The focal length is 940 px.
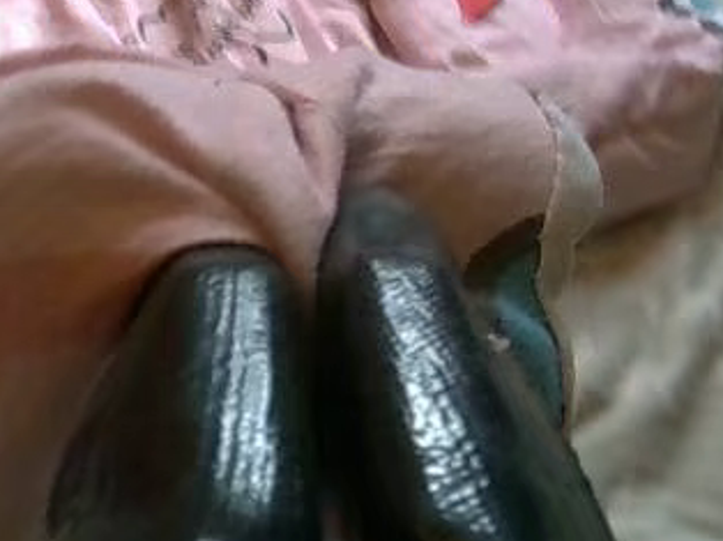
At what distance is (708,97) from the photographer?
585 millimetres

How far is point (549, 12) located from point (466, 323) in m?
0.68

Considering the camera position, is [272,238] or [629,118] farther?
[629,118]

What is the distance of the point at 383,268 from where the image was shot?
75 millimetres

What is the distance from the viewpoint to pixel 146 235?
7.9 centimetres

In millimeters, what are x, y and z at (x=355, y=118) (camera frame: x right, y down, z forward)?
(-1, -18, 108)

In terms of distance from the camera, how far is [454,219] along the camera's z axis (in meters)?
0.10

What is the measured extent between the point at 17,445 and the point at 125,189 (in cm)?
2.7

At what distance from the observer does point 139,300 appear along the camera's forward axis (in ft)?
0.26

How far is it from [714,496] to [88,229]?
43.2cm

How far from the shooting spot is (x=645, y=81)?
1.840 ft

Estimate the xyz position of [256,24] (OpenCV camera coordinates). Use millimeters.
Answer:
(-74, -170, 617)

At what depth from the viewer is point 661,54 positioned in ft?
1.89

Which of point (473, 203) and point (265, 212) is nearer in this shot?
point (265, 212)

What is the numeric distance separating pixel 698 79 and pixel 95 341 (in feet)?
1.84

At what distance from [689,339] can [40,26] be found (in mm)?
465

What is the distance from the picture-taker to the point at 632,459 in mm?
461

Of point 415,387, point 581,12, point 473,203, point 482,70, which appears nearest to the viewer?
point 415,387

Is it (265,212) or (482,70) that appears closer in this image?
(265,212)

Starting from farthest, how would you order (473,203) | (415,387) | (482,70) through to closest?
1. (482,70)
2. (473,203)
3. (415,387)

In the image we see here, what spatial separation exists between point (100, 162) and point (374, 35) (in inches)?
23.34

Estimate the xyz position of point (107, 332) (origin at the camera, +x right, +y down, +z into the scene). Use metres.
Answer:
(-0.023, 0.006, 0.081)

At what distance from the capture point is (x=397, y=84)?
11.8cm
